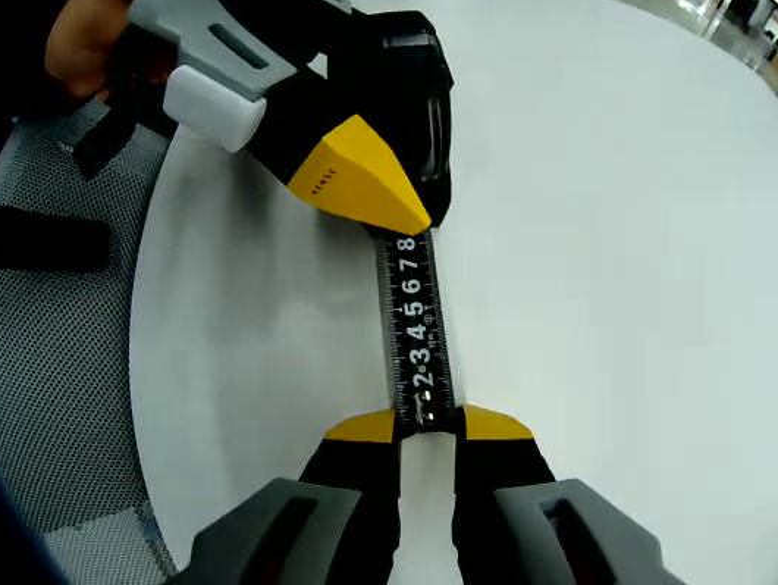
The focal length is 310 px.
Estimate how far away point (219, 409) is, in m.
0.121
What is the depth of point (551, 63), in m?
0.208
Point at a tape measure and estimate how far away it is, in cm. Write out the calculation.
Position in the image: (411, 306)
Endpoints: (386, 336), (444, 330)
Apparent size = √((444 − 386)² + (336 − 330)²) = 58 px
Real size ≈ 2.3 cm
Distance = focal length × real size ÷ apparent size = 310 × 2.3 ÷ 58 = 12.3 cm
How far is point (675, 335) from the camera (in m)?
0.137
